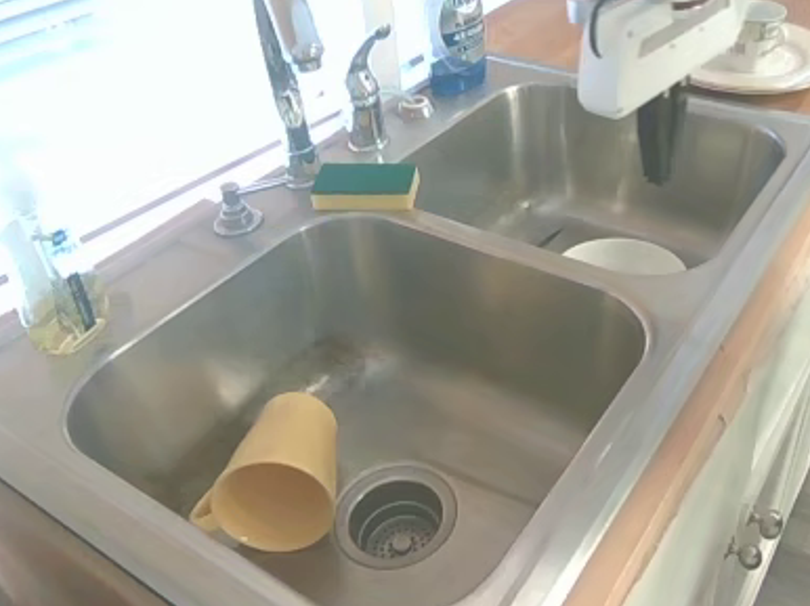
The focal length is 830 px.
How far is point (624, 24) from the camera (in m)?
0.580
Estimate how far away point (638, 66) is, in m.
0.609
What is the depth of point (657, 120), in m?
0.681
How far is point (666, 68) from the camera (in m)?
0.641
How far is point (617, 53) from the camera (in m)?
0.584
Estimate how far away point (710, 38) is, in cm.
68.2
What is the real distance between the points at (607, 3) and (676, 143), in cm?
17.5
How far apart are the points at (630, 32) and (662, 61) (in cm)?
5.8
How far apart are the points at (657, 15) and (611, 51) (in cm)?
5.2
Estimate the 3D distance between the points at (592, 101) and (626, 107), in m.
0.026
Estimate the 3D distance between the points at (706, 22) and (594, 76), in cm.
13.1
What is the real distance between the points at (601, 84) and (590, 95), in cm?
1.3
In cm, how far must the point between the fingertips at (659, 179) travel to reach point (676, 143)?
3.7
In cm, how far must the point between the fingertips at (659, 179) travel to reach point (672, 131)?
5.2
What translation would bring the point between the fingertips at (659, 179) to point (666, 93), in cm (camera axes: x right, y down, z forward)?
-0.6, -6.6, -6.3
